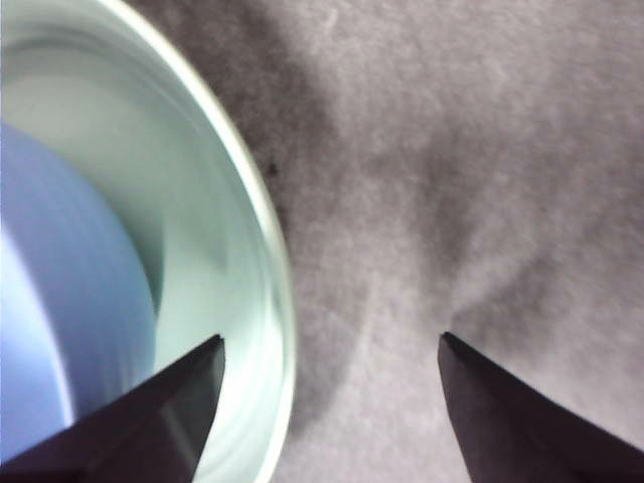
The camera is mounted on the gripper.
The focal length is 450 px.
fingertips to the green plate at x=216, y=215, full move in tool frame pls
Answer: 3.7 centimetres to the left, 2.7 centimetres up, 3.3 centimetres forward
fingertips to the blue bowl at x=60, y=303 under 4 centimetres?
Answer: no
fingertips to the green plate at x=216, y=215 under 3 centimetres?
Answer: no
